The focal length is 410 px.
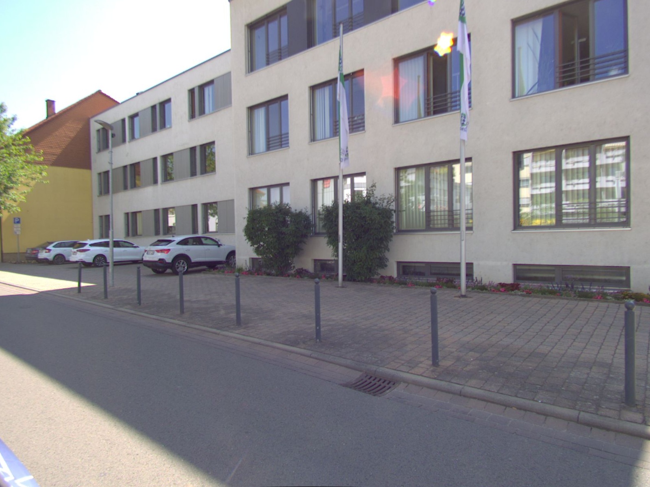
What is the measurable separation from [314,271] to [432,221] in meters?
4.66

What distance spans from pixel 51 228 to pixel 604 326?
1340 inches

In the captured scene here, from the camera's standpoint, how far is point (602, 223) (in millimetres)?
9418

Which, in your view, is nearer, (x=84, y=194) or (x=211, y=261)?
(x=211, y=261)

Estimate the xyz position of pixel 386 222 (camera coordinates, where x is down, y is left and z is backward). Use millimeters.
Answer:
(-569, -1714, -11393)

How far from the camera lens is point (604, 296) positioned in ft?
27.0

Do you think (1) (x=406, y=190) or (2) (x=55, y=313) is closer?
(2) (x=55, y=313)

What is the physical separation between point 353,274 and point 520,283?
14.0ft

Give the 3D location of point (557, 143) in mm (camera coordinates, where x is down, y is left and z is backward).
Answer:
(-2294, -5498, -9746)

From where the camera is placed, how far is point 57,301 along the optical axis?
10.7 metres

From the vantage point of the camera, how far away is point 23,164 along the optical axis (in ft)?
77.7

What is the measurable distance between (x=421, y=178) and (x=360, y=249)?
2.95 m

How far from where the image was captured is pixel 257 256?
13.8 m

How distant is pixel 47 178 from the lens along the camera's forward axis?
96.8 ft

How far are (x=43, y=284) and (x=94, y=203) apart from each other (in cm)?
1963

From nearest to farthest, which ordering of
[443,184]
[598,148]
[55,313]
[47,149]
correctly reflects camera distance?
1. [55,313]
2. [598,148]
3. [443,184]
4. [47,149]

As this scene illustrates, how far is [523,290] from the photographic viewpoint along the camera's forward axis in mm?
9477

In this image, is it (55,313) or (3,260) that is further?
(3,260)

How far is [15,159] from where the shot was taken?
904 inches

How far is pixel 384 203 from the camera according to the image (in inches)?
471

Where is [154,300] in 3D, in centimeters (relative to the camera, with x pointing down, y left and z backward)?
(140, 426, -1004)

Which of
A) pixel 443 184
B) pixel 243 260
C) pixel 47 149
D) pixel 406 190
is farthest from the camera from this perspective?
pixel 47 149

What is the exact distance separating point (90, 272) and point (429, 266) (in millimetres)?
16806
